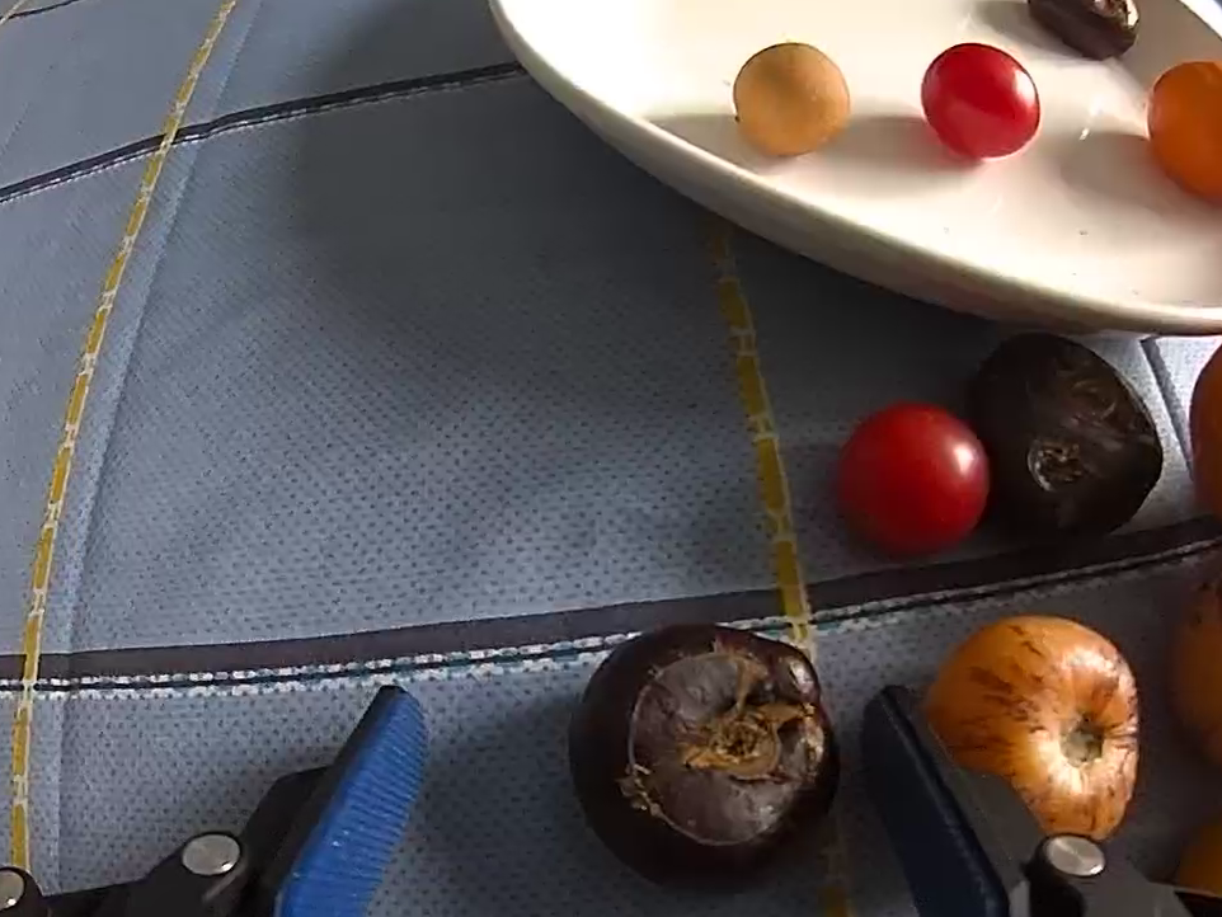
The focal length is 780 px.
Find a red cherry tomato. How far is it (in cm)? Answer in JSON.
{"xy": [908, 473], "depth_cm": 12.5}
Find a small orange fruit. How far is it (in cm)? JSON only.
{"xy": [1220, 133], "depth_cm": 15.4}
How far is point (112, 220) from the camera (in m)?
0.177
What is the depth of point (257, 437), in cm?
14.9
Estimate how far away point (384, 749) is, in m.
0.098
